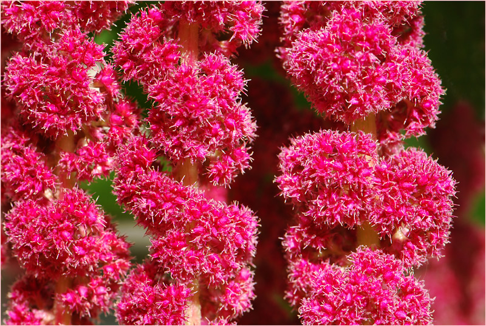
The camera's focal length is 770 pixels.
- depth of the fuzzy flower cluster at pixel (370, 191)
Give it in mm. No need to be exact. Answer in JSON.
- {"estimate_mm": 154}
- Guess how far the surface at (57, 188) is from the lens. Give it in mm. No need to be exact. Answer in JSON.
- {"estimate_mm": 167}
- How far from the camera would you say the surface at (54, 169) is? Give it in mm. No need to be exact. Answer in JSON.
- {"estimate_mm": 168}
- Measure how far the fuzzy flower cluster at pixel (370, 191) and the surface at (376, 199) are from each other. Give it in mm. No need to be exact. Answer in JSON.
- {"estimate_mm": 3}
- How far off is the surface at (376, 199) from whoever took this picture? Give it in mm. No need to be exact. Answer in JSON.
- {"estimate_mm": 156}
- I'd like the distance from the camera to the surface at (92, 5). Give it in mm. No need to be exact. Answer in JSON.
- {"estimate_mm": 160}
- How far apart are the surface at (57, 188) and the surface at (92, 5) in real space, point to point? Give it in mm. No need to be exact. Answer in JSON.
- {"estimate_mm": 40}
